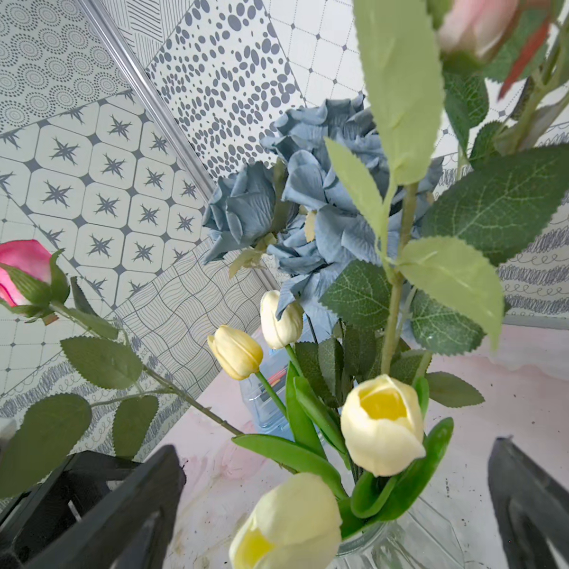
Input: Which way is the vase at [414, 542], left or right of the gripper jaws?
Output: right
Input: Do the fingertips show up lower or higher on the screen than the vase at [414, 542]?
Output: higher
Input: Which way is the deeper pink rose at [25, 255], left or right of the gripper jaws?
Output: left
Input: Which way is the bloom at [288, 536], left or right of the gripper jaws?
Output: left
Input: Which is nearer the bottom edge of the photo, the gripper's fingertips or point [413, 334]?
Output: the gripper's fingertips
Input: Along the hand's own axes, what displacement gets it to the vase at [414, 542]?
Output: right 90 millimetres, down 300 millimetres, forward 125 millimetres
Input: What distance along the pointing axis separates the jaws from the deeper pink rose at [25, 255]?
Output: roughly 167 millimetres
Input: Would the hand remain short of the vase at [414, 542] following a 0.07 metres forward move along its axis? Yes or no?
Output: yes
